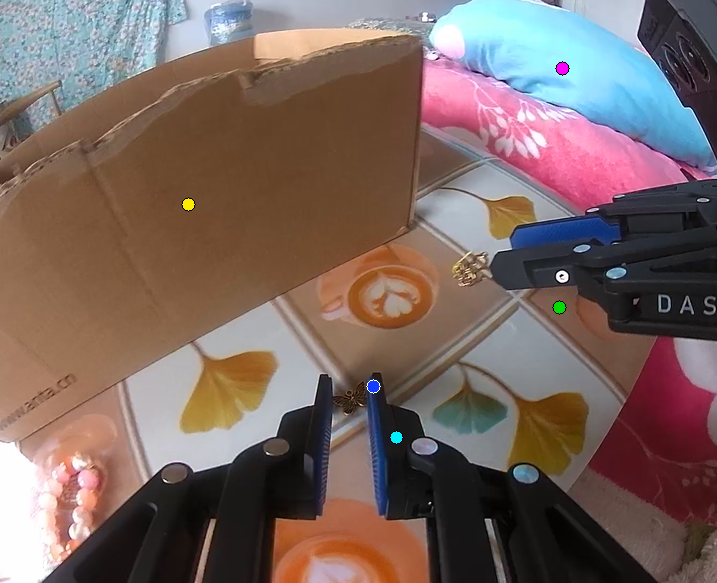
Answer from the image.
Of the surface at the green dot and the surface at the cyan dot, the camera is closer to the surface at the cyan dot.
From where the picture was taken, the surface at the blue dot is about 113 mm away.
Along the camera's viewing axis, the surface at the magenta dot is 276 mm out.
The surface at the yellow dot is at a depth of 105 mm.
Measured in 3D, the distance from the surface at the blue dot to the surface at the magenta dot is 425 mm.
